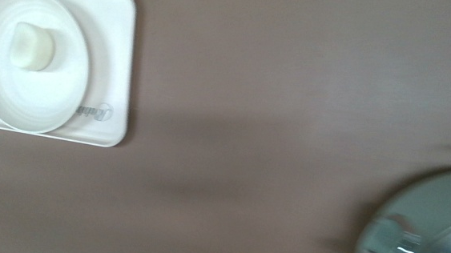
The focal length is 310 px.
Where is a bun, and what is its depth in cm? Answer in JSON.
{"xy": [30, 45], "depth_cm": 41.6}
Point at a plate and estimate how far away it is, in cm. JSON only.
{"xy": [1, 74], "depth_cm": 47.6}
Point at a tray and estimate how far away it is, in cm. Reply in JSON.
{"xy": [118, 66], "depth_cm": 43.0}
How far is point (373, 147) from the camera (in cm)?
37.7
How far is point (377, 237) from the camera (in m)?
0.334
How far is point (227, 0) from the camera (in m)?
0.386
